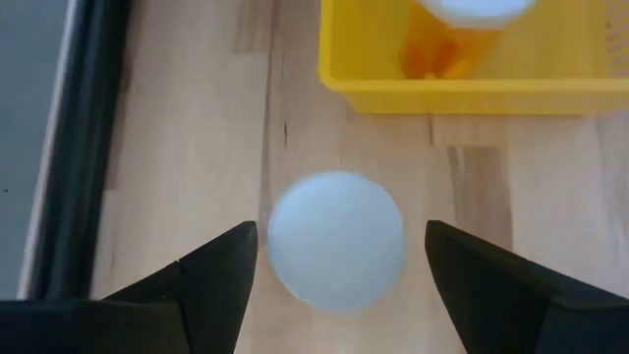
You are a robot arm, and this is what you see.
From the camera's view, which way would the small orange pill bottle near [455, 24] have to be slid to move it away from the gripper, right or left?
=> right
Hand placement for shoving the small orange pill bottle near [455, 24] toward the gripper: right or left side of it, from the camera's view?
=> right
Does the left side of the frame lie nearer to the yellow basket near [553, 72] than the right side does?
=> no
